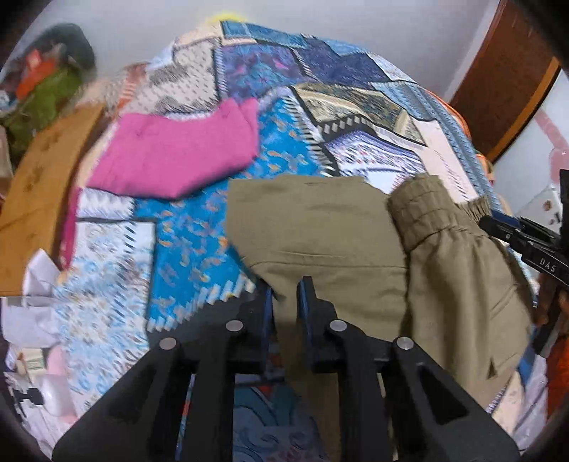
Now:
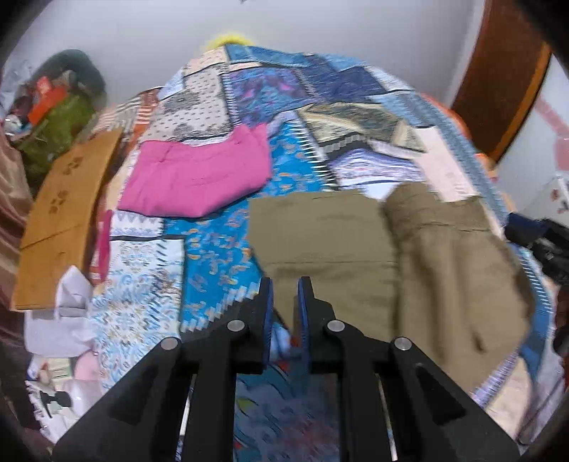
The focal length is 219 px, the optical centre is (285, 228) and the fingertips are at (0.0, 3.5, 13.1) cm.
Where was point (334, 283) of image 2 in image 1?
[330, 290]
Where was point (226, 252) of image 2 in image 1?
[200, 240]
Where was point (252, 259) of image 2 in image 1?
[229, 252]
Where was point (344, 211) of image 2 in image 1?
[344, 201]
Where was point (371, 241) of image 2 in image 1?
[375, 241]
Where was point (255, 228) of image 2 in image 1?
[235, 214]
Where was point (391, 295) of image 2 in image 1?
[396, 307]
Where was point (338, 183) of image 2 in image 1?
[336, 167]
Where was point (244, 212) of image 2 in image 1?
[224, 194]
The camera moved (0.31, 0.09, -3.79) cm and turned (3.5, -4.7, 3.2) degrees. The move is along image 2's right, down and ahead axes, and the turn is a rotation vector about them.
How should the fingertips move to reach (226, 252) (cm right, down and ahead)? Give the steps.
Match in image 1: (200, 240)
Lens distortion: small
With the camera's turn undone = (200, 240) rotated by (-3.5, 4.7, -3.2) degrees = (221, 257)
Parallax in x = 221 - 226 = -5 px, too small to triangulate
Depth ≈ 23.3 cm
Right of the camera ≈ -6.5 cm
Down from the camera ≈ 2.6 cm
From the fingertips = (right, down, depth) - fingertips = (-6.5, 2.6, 23.3) - (0.0, 3.5, 13.1) = (-6.5, -0.9, 10.2) cm
If I closed now, would that point be between the fingertips? no
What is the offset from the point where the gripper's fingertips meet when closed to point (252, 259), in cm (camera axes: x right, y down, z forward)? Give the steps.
Match in image 1: (229, 252)
Lens distortion: small
With the camera's turn undone = (229, 252) rotated by (-3.5, 4.7, -3.2) degrees = (249, 268)
Parallax in y = 268 - 259 = 9 px, too small to triangulate
Depth ≈ 20.0 cm
Right of the camera = (x - centre x) · depth / focal length = (252 - 285) · 20.0 / 219 = -3.0 cm
Down from the camera = (y - centre y) · depth / focal length = (259 - 228) · 20.0 / 219 = 2.8 cm
From the fingertips = (right, down, depth) - fingertips = (-3.0, 2.8, 20.0) - (0.0, 3.5, 13.1) = (-3.0, -0.7, 6.9) cm
If I closed now, would that point be between the fingertips? no
